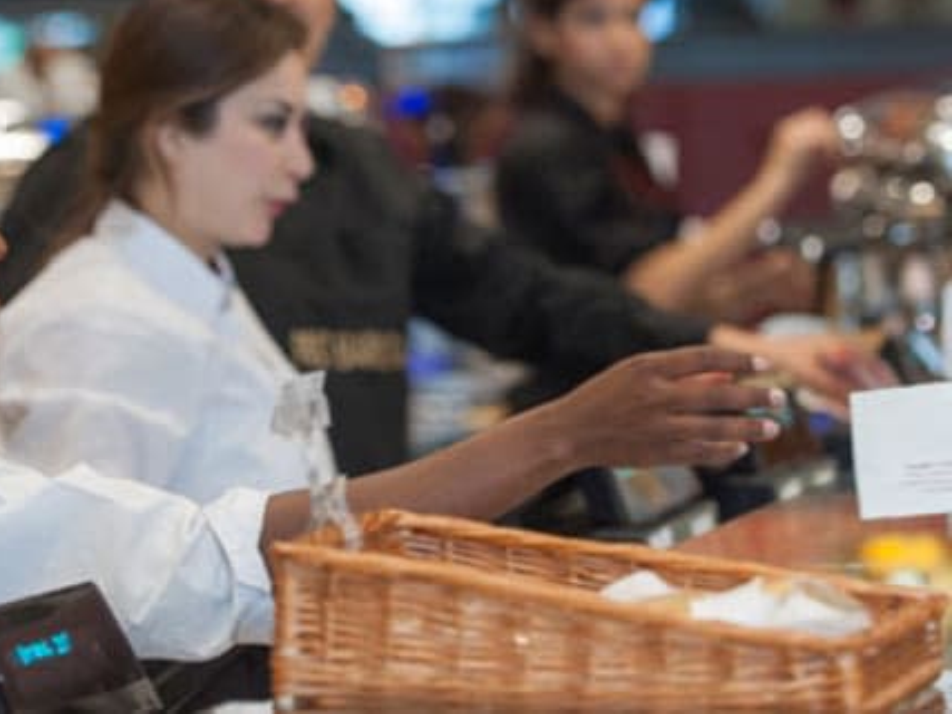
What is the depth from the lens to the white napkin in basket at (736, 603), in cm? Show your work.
Edge pixels: (607, 584), (871, 617)
True size across the view ≈ 14.7 cm
Apparent size = √((871 − 607)² + (617 − 584)²) = 266 px
Focal length ≈ 3660 px
Distance from the camera = focal length × true size ÷ apparent size = 3660 × 14.7 ÷ 266 = 202.3 cm
